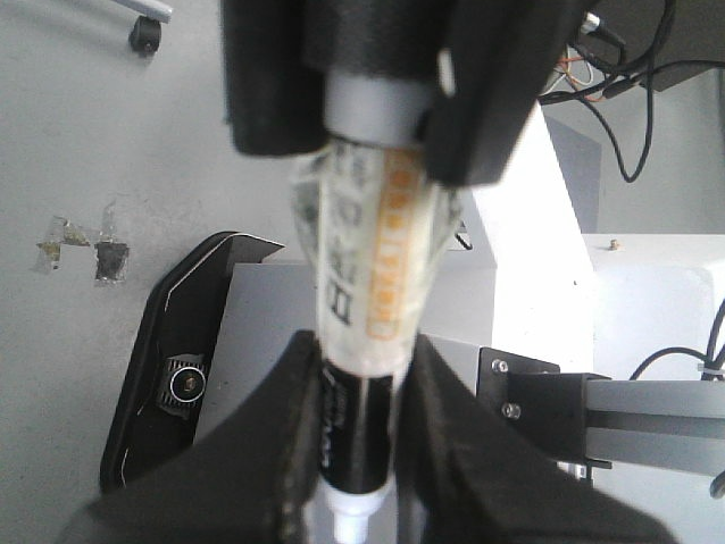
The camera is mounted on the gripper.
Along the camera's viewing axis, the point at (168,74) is 110 cm out.
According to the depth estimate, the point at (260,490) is 6 cm from the camera.
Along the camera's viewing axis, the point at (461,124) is 6 cm out.
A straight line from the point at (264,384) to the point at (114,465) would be 89 cm long.
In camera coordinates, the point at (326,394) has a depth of 10 cm.
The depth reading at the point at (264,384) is 10 cm.
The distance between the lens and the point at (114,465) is 87 cm.
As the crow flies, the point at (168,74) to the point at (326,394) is 115 cm.
